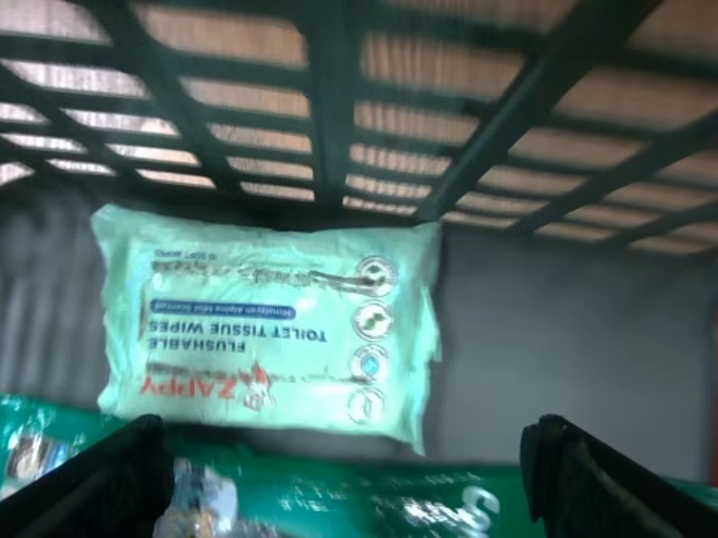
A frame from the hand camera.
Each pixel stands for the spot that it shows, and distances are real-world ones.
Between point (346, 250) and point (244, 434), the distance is 7.7 cm.
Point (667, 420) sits 19.9 cm from the camera.
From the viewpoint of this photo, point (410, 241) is 17.8 cm away.
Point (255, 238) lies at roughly 17.1 cm from the camera.
